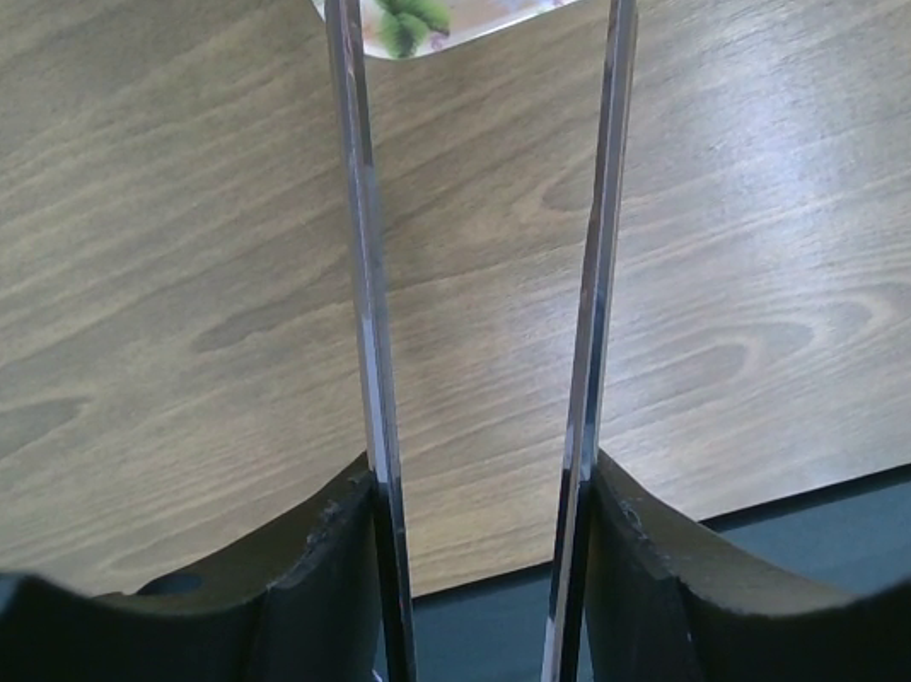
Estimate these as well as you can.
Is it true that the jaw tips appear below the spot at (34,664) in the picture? No.
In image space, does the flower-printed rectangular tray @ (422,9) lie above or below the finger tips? In the image, the flower-printed rectangular tray @ (422,9) is above the finger tips.
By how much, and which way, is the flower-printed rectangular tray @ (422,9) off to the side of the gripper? It's 0.017 metres left.
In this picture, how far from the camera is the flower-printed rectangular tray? The flower-printed rectangular tray sits about 0.191 metres away.
